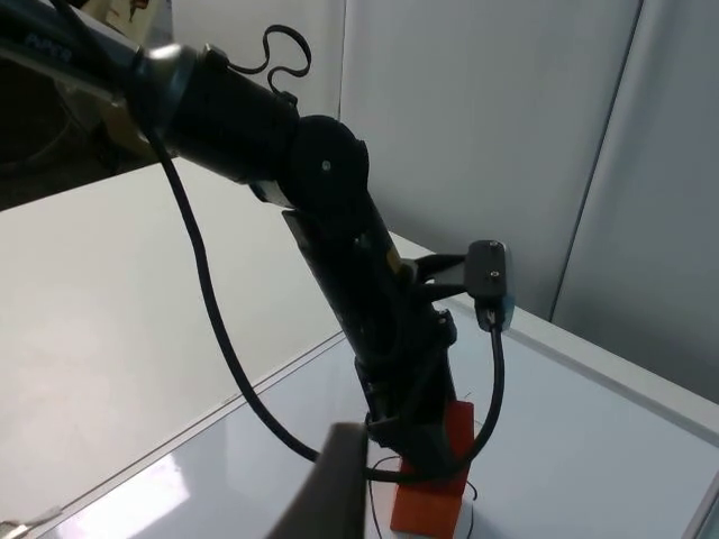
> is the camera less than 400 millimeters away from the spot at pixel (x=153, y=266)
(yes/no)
no
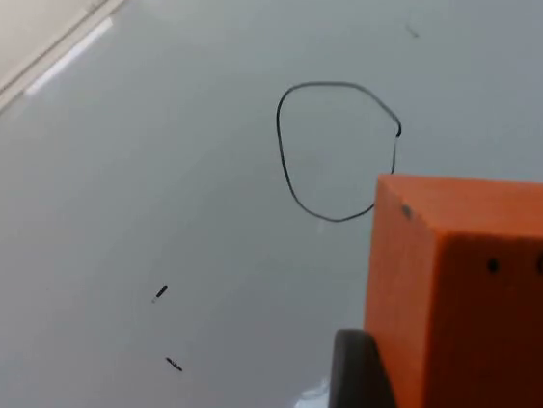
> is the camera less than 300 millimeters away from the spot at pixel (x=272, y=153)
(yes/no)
no
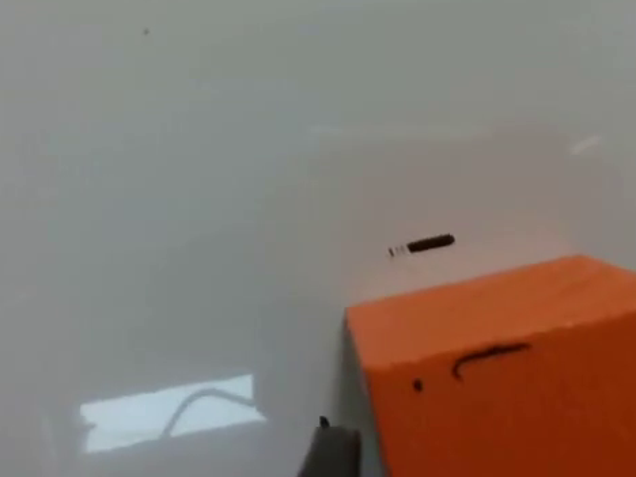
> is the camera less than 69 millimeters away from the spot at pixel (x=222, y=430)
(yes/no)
no
